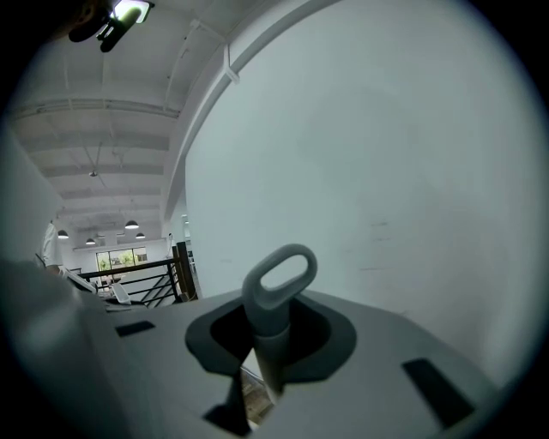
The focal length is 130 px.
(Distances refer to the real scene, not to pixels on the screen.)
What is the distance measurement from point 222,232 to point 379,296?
618mm

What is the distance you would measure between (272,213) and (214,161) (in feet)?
1.621

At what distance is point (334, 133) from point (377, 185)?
150mm

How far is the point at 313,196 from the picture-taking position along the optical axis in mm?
295

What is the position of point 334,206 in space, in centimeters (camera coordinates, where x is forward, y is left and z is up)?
(26.4, -12.9, 3.2)

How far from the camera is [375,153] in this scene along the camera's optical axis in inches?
7.83

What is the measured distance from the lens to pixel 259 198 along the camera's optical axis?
41.2 cm

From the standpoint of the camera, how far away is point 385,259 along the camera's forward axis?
0.657 ft

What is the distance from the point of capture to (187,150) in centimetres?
102.1

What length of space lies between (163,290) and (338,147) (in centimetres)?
380.5

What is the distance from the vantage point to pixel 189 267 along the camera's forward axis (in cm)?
181.7

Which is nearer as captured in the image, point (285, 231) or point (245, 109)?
point (285, 231)

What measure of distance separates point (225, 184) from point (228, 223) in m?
0.175

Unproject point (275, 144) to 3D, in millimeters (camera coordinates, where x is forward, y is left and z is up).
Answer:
(354, -2, 229)

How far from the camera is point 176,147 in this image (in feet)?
4.912

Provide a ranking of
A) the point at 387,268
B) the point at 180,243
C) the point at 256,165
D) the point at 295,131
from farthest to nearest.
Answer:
the point at 180,243 → the point at 256,165 → the point at 295,131 → the point at 387,268

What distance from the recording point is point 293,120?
1.009 ft

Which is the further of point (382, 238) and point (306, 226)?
point (306, 226)

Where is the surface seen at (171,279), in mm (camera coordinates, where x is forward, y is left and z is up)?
(1566, 1583, -896)

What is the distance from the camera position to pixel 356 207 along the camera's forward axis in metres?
0.234

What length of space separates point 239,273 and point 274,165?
1.451 feet

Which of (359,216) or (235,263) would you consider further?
(235,263)

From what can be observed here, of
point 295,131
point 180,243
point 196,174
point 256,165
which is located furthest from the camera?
point 180,243
